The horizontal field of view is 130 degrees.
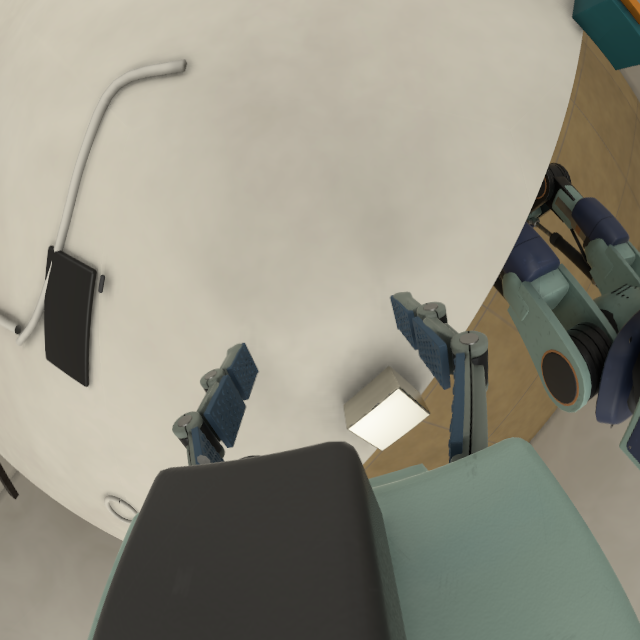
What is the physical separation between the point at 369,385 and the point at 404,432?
5.5 centimetres

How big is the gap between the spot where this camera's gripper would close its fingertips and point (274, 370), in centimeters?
9.0

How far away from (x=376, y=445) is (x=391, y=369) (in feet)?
0.239

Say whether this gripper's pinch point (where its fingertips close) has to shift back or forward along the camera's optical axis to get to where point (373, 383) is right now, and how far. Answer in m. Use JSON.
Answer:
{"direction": "forward", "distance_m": 0.074}

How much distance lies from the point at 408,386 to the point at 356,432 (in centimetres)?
6.2

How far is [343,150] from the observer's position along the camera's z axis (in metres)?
0.181

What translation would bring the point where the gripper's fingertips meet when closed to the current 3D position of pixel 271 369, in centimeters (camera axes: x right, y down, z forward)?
(-4.4, 2.8, 7.3)

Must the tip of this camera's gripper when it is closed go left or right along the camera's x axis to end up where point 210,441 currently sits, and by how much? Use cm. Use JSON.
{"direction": "left", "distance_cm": 5.2}

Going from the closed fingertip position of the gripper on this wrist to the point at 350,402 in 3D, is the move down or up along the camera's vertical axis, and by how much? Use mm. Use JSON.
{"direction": "down", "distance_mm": 61}

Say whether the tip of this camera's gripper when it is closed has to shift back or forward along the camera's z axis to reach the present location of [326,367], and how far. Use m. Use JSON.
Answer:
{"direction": "forward", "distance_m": 0.074}

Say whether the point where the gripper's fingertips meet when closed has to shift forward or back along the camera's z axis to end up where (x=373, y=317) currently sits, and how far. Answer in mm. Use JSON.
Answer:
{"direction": "forward", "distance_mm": 58}

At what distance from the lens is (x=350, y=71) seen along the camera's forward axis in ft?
0.509

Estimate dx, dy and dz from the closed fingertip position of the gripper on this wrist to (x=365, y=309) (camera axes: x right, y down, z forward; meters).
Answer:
(0.036, -0.024, 0.055)

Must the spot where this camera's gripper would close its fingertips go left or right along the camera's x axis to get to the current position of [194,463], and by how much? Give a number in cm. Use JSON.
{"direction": "left", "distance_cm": 4.8}

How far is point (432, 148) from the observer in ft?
0.588

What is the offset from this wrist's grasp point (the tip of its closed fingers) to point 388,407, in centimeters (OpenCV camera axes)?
(5.6, 5.7, 5.0)

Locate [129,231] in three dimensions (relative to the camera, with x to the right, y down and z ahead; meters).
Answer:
(-0.163, -0.076, 0.194)

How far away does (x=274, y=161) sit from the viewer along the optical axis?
0.182 m

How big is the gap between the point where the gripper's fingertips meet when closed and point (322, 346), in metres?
0.067

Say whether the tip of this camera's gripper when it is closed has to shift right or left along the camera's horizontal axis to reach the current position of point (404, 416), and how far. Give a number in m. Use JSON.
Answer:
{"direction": "right", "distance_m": 0.072}
